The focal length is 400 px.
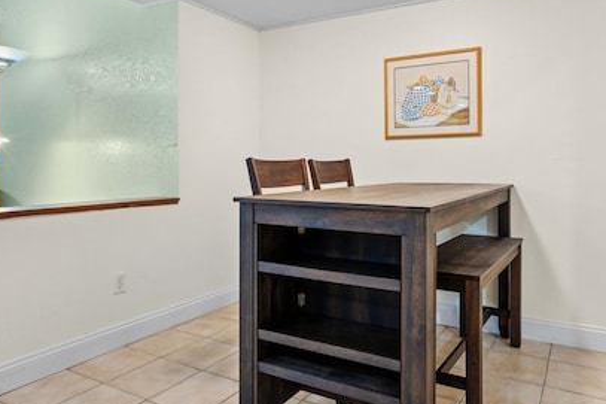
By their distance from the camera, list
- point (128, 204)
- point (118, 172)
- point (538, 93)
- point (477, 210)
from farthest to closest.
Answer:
1. point (118, 172)
2. point (128, 204)
3. point (538, 93)
4. point (477, 210)

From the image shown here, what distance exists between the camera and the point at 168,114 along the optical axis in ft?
9.55

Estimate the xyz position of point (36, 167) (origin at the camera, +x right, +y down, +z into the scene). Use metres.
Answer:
(-2.28, -0.34, 3.99)

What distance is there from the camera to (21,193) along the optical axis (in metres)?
4.16

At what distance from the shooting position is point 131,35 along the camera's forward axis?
3.07 meters

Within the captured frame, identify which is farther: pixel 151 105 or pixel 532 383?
pixel 151 105

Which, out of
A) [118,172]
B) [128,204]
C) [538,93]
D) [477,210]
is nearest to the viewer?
[477,210]

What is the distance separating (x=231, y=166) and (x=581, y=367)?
2.65 m

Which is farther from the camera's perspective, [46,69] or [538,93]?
[46,69]

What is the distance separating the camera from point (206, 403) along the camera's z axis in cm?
201

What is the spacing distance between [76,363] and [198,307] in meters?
0.81

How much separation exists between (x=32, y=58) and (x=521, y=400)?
4.49 meters

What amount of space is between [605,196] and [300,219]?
1828 millimetres

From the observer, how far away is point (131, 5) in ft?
9.96

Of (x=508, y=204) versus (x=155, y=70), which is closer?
(x=508, y=204)

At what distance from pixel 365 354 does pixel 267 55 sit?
269 centimetres

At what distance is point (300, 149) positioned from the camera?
3.29 metres

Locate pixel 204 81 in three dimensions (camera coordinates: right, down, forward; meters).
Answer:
(-0.69, -0.89, 3.03)

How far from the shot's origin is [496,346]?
235 cm

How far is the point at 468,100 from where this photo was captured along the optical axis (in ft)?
8.05

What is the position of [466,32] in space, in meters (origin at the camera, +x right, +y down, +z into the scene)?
(1.08, -1.12, 2.42)

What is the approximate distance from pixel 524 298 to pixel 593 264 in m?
0.45

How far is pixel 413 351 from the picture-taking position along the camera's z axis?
1294 millimetres
